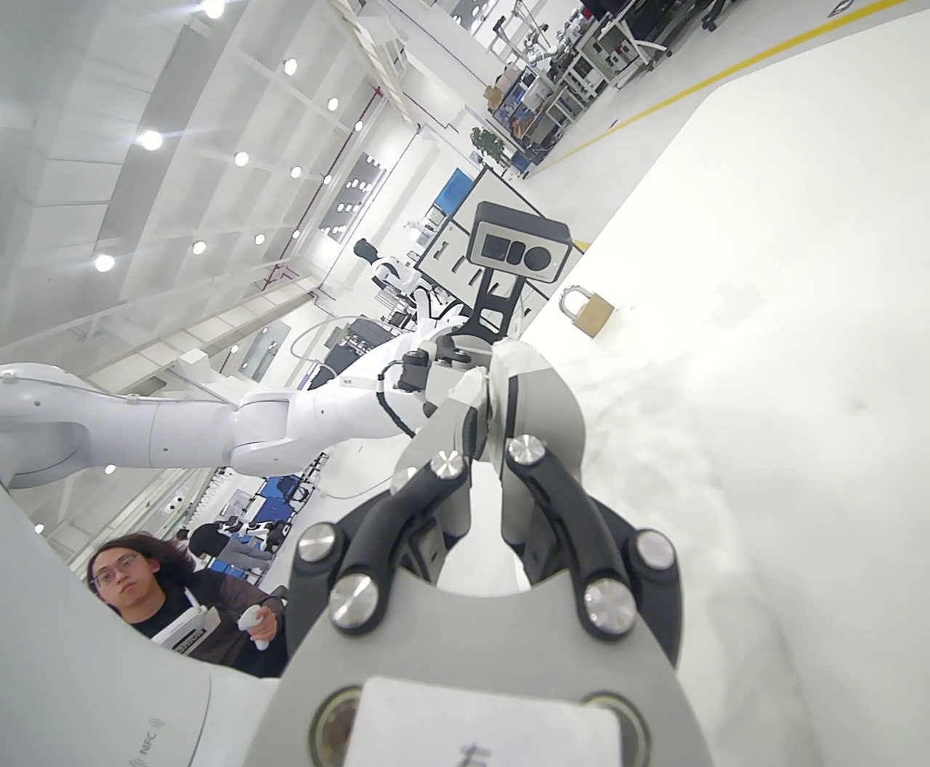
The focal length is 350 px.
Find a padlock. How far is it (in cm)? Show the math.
Pixel: (596, 312)
Endpoints: (572, 323), (594, 293)
Apparent size = √((594 - 572)² + (323 - 293)²) = 37 px
Physical size ≈ 4.1 cm
Depth = focal length × physical size / apparent size = 350 × 4.1 / 37 = 38.8 cm
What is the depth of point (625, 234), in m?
0.49
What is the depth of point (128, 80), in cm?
237.7
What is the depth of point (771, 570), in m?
0.16
